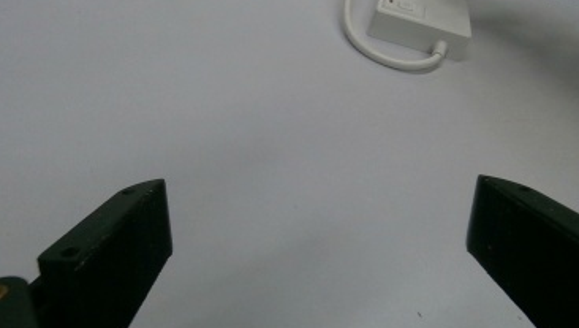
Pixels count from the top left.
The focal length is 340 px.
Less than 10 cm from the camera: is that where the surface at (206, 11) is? no
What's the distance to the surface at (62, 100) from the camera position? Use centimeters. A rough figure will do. 21 cm
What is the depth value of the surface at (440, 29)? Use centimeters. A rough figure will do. 30 cm
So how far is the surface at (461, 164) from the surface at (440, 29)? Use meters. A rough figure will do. 0.13 m
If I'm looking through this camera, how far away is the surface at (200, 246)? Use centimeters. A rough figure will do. 16 cm
